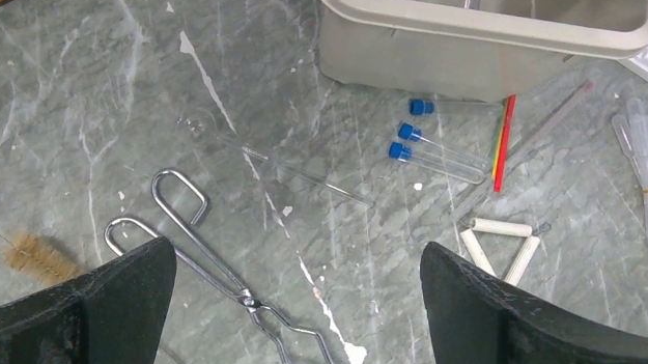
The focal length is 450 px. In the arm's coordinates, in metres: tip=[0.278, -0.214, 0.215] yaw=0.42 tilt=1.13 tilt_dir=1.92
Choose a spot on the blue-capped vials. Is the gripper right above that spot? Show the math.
Blue-capped vials: pixel (431, 145)
Going straight down, the gripper lands at: (269, 277)
Offset right in the image: about 0.135 m
Offset up in the image: about 0.114 m
Image right, in the arm's axes = (cos(yaw), sin(yaw)) = (cos(0.42), sin(0.42)) = (0.913, 0.408)
Image up, in the arm's axes = (-sin(yaw), cos(yaw)) = (-0.408, 0.913)
Move = offset right * image right + offset up * image up = 0.135 * (0.913, 0.408) + 0.114 * (-0.408, 0.913) = (0.077, 0.159) m
Target = tip + move = (0.278, -0.214) + (0.077, 0.159) = (0.355, -0.055) m
Length of the move = sqrt(0.077^2 + 0.159^2) = 0.177 m
Lined up (within 0.02 m)? 0.177 >= 0.02, so no
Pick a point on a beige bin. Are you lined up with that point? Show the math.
Beige bin: pixel (478, 31)
Going straight down, the gripper lands at: (269, 277)
Offset right in the image: about 0.106 m
Offset up in the image: about 0.130 m
Image right, in the arm's axes = (cos(yaw), sin(yaw)) = (cos(0.42), sin(0.42)) = (0.913, 0.408)
Image up, in the arm's axes = (-sin(yaw), cos(yaw)) = (-0.408, 0.913)
Move = offset right * image right + offset up * image up = 0.106 * (0.913, 0.408) + 0.130 * (-0.408, 0.913) = (0.044, 0.162) m
Target = tip + move = (0.278, -0.214) + (0.044, 0.162) = (0.322, -0.052) m
Length of the move = sqrt(0.044^2 + 0.162^2) = 0.168 m
Lined up (within 0.02 m)? 0.168 >= 0.02, so no
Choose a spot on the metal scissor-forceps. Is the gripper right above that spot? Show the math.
Metal scissor-forceps: pixel (240, 296)
Going straight down, the gripper lands at: (269, 277)
Offset right in the image: about -0.023 m
Offset up in the image: about -0.014 m
Image right, in the arm's axes = (cos(yaw), sin(yaw)) = (cos(0.42), sin(0.42)) = (0.913, 0.408)
Image up, in the arm's axes = (-sin(yaw), cos(yaw)) = (-0.408, 0.913)
Move = offset right * image right + offset up * image up = -0.023 * (0.913, 0.408) + (-0.014) * (-0.408, 0.913) = (-0.015, -0.022) m
Target = tip + move = (0.278, -0.214) + (-0.015, -0.022) = (0.263, -0.236) m
Length of the move = sqrt((-0.015)^2 + (-0.022)^2) = 0.027 m
Lined up (within 0.02 m)? 0.027 >= 0.02, so no
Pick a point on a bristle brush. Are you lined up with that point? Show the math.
Bristle brush: pixel (37, 254)
Going straight down, the gripper lands at: (269, 277)
Offset right in the image: about -0.164 m
Offset up in the image: about 0.012 m
Image right, in the arm's axes = (cos(yaw), sin(yaw)) = (cos(0.42), sin(0.42)) = (0.913, 0.408)
Image up, in the arm's axes = (-sin(yaw), cos(yaw)) = (-0.408, 0.913)
Move = offset right * image right + offset up * image up = -0.164 * (0.913, 0.408) + 0.012 * (-0.408, 0.913) = (-0.155, -0.056) m
Target = tip + move = (0.278, -0.214) + (-0.155, -0.056) = (0.123, -0.270) m
Length of the move = sqrt((-0.155)^2 + (-0.056)^2) = 0.165 m
Lined up (within 0.02 m)? 0.165 >= 0.02, so no
